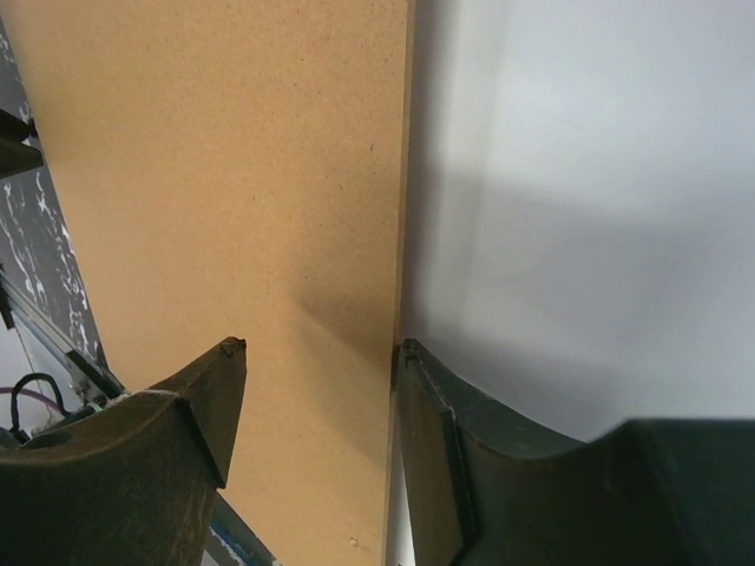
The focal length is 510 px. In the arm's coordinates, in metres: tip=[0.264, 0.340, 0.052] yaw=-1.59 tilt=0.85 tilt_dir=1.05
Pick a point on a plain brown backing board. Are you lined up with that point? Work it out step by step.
Plain brown backing board: at (222, 106)
Going straight down, the gripper lands at: (363, 321)
Offset right in the image ≈ -0.063 m
Offset up in the image ≈ 0.059 m
Image right, in the arm's axes = (cos(yaw), sin(yaw)) = (cos(-1.59), sin(-1.59)) = (-0.019, -1.000)
Image up, in the arm's axes = (-sin(yaw), cos(yaw)) = (1.000, -0.019)
Move = offset right · image right + offset up · image up = -0.063 · (-0.019, -1.000) + 0.059 · (1.000, -0.019) = (0.060, 0.062) m
New position = tip + move = (0.264, 0.340) + (0.060, 0.062) = (0.324, 0.402) m
Length of the move = √(0.060² + 0.062²) = 0.086 m
Lined up (within 0.02 m)? 0.086 ≥ 0.02, so no
